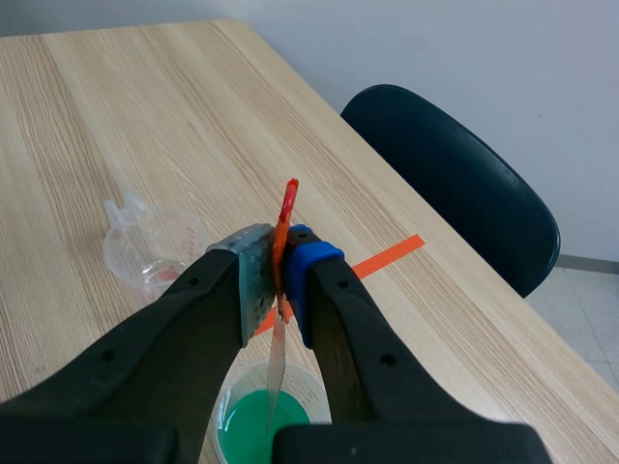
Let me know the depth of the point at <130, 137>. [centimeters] 55.5cm
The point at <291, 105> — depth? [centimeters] 67.7cm
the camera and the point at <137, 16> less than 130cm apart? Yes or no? Yes
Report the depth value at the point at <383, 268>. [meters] 0.496m
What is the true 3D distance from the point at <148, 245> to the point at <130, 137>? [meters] 0.210m
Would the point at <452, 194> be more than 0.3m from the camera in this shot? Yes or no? Yes
